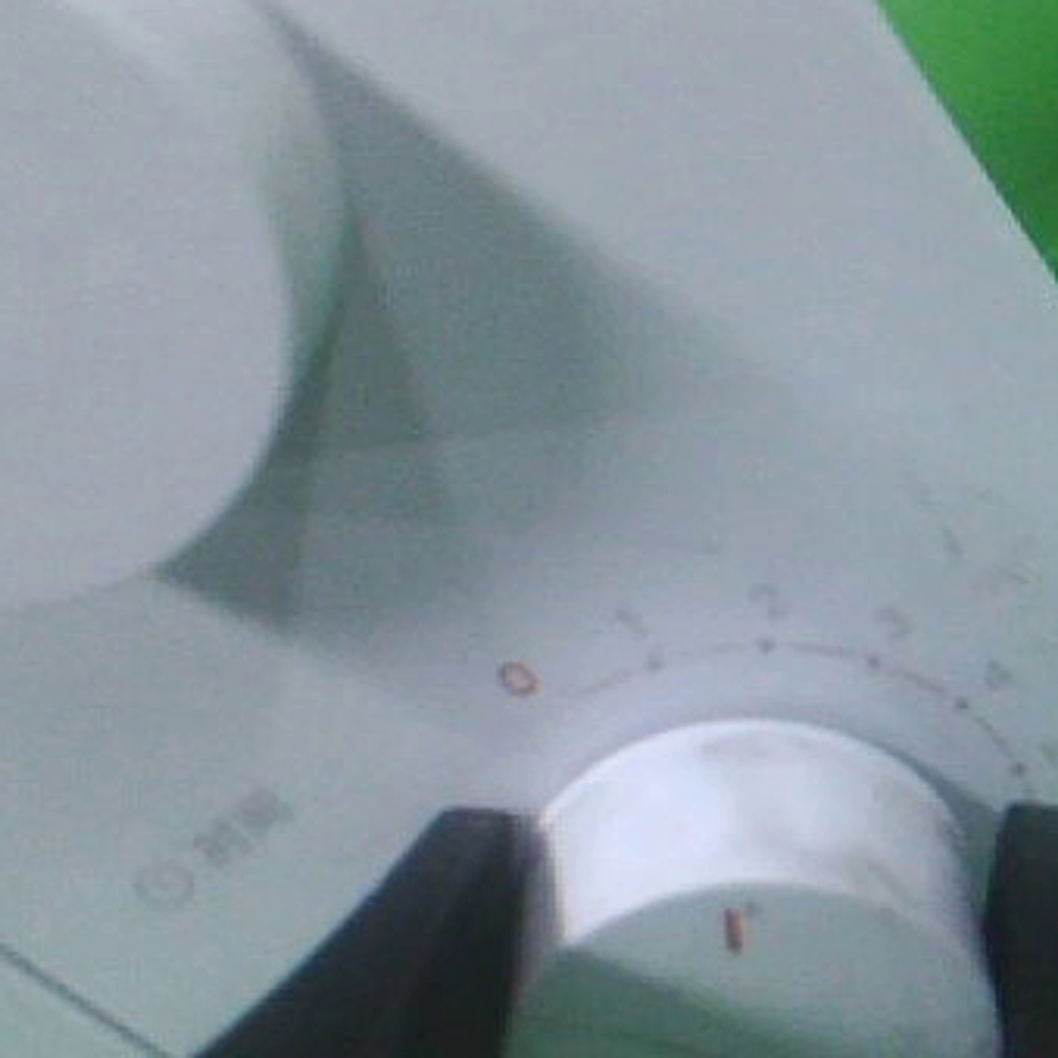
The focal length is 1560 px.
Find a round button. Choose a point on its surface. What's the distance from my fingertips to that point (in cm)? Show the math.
Where the fingertips would meet: at (746, 932), depth ≈ 12.0 cm
Round button: at (759, 1022), depth ≈ 10.6 cm
Ahead = object depth - fingertip depth = 10.6 - 12.0 = -1.4 cm
Right of the fingertips ≈ 0.1 cm
Down from the fingertips ≈ 0.2 cm
Distance = √(ahead² + right² + down²) = √((-1.4)² + 0.1² + 0.2²) = 1.4 cm
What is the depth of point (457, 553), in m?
0.108
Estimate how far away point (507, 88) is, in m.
0.095
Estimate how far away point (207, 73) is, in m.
0.077
